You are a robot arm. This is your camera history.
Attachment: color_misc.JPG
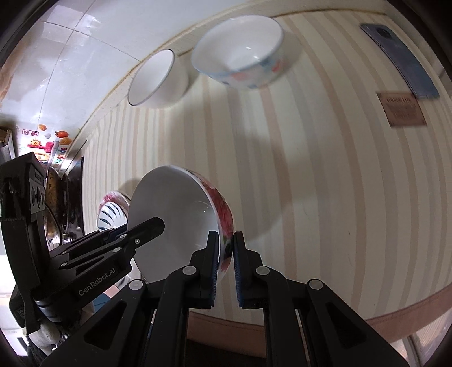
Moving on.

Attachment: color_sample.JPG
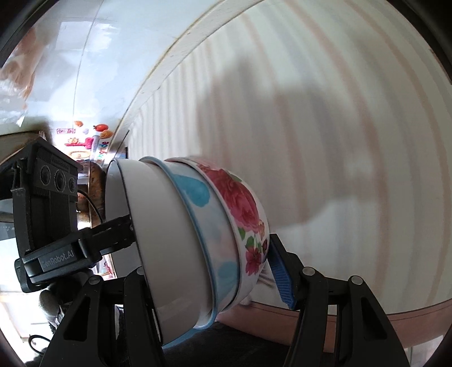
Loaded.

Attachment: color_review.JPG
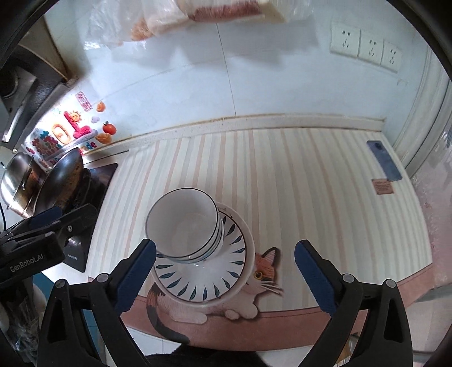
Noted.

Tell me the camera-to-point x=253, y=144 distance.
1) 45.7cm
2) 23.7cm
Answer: 1) 45.7cm
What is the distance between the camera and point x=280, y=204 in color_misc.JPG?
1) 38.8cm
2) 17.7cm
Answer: 2) 17.7cm
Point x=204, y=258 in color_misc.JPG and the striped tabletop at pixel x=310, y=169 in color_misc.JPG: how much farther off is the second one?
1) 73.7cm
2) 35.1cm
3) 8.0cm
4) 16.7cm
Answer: 3) 8.0cm
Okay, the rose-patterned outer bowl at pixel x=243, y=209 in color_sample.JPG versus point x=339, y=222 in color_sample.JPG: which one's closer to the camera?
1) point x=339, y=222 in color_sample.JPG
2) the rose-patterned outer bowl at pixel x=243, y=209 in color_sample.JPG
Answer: 2) the rose-patterned outer bowl at pixel x=243, y=209 in color_sample.JPG
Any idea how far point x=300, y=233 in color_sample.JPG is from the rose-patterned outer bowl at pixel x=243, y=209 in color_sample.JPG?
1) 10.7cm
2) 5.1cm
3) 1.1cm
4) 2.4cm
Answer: 1) 10.7cm
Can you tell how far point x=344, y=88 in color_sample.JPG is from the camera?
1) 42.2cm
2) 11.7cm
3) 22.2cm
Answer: 2) 11.7cm
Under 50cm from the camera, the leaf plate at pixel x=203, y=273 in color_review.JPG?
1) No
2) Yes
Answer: 2) Yes
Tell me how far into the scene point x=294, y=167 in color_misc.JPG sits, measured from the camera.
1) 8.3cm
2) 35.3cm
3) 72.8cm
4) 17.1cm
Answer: 4) 17.1cm
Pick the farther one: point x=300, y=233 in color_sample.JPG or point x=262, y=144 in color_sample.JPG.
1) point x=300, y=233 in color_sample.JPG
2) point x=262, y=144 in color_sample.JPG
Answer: 2) point x=262, y=144 in color_sample.JPG
